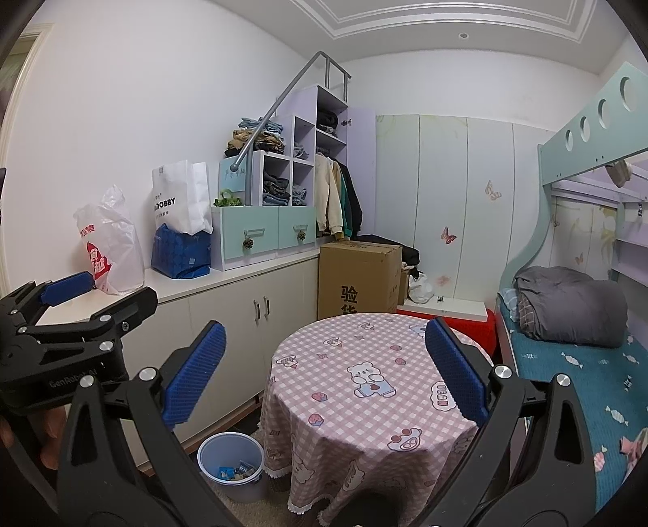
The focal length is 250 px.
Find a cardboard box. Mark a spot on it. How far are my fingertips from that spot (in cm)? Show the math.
Where the fingertips would meet: at (327, 318), depth ~ 12.9 cm
Cardboard box: at (403, 288), depth ~ 172.0 cm
Ahead = object depth - fingertip depth = 172.0 - 12.9 = 159.1 cm
Right of the fingertips ~ 56.2 cm
Down from the fingertips ~ 23.8 cm
Distance = sqrt(ahead**2 + right**2 + down**2) = sqrt(159.1**2 + 56.2**2 + 23.8**2) = 170.4 cm
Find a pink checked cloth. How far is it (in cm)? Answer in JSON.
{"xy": [361, 410], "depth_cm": 39.7}
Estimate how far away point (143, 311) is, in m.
0.118
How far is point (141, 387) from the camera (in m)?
0.058
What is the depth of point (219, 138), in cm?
133.7
